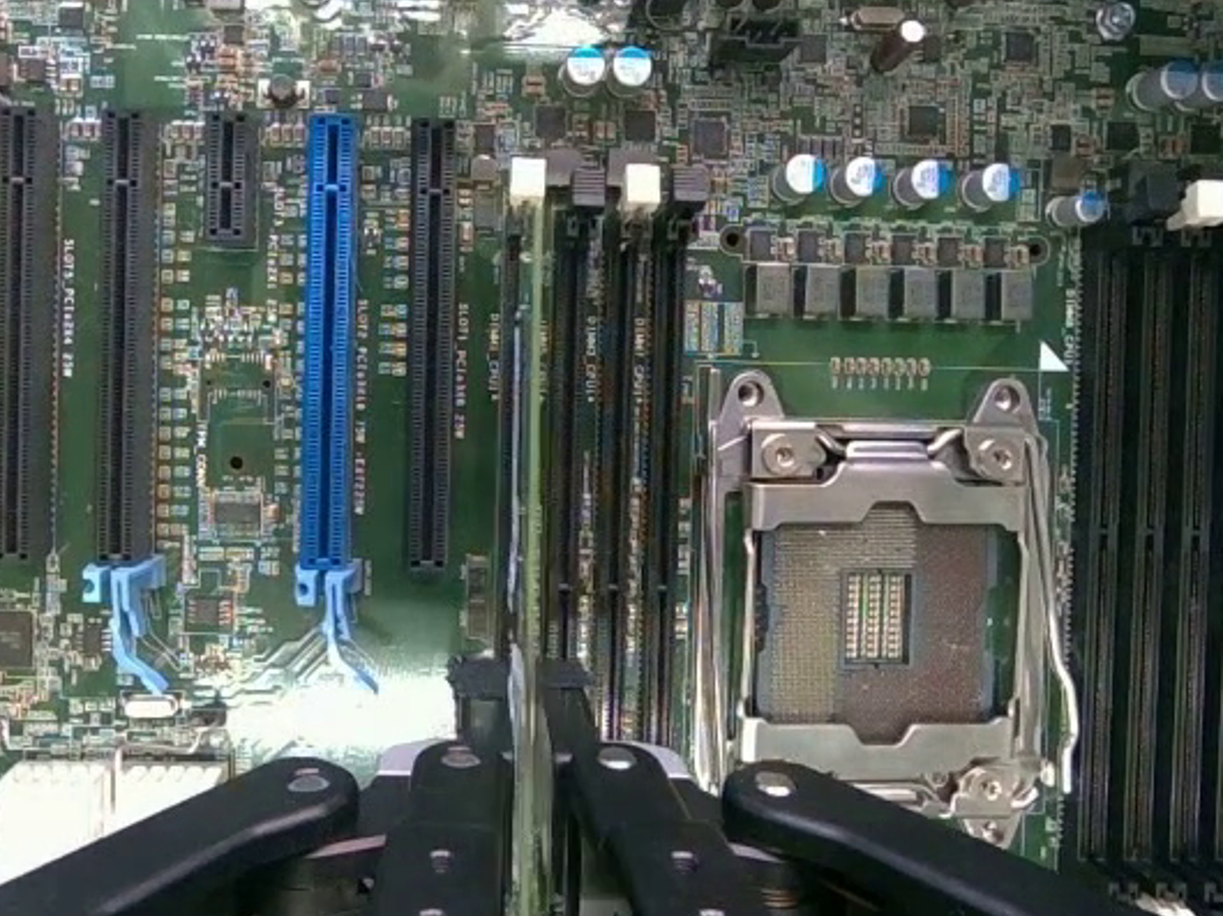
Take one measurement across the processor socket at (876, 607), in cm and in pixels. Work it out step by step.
True size ≈ 7.6 cm
Endpoints: (698, 603), (1055, 612)
Apparent size = √((1055 − 698)² + (612 − 603)²) = 357 px
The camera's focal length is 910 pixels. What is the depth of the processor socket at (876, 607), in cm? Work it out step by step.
Distance from the camera = focal length × true size ÷ apparent size = 910 × 7.6 ÷ 357 = 19.4 cm
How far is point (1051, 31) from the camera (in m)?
0.195
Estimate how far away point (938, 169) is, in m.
0.186
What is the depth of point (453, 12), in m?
0.190
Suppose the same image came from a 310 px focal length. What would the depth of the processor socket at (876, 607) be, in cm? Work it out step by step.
Distance from the camera = focal length × true size ÷ apparent size = 310 × 7.6 ÷ 357 = 6.6 cm
